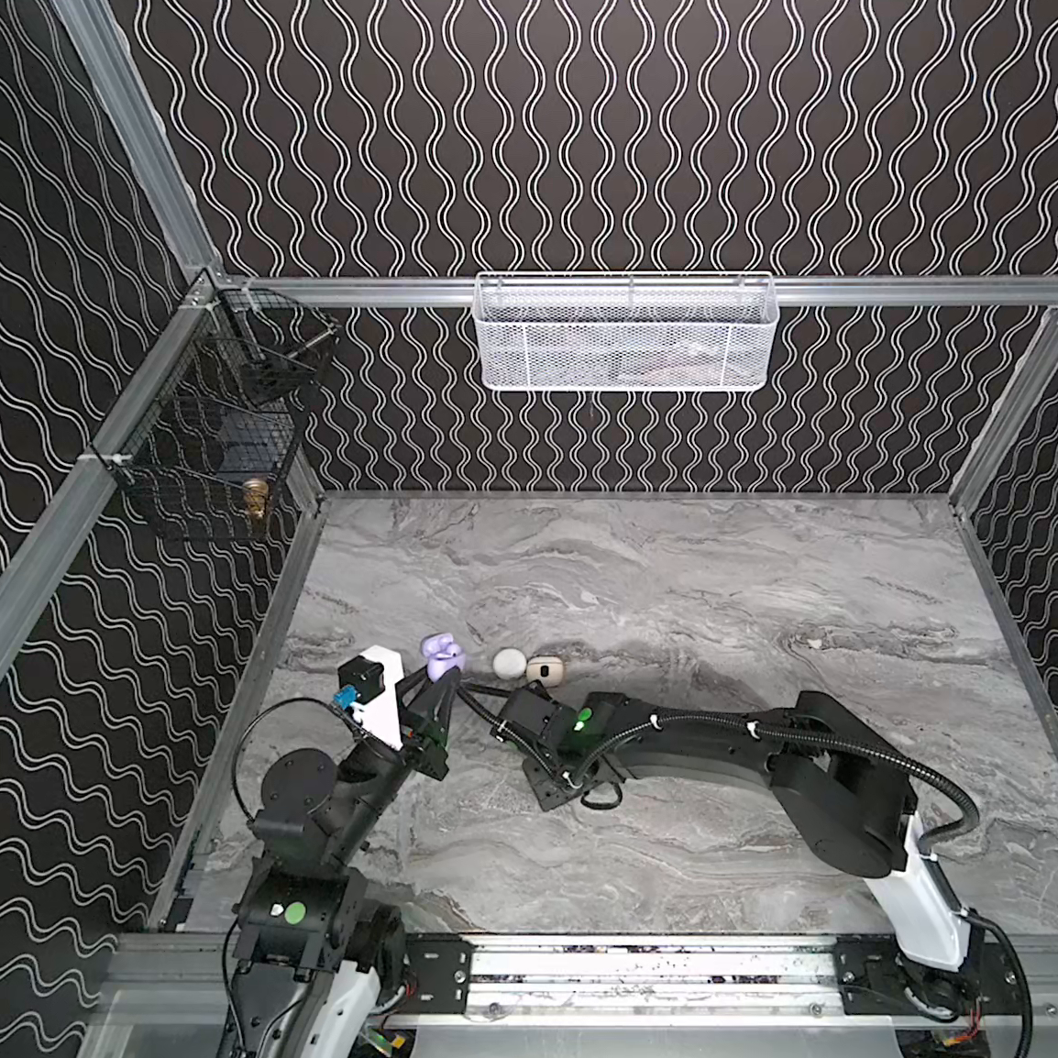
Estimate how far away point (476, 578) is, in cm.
111.7
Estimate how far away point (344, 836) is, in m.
0.583
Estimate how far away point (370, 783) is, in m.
0.608
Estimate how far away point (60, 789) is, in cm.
69.9
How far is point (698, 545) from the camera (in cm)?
116.4
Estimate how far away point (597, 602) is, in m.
1.084
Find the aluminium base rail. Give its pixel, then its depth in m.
(152, 976), 0.777 m
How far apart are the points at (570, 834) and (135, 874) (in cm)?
51.9
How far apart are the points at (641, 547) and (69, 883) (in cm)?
84.5
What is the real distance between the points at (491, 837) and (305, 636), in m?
0.432
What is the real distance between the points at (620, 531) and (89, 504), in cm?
73.7
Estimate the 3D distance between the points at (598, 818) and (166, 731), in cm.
56.0
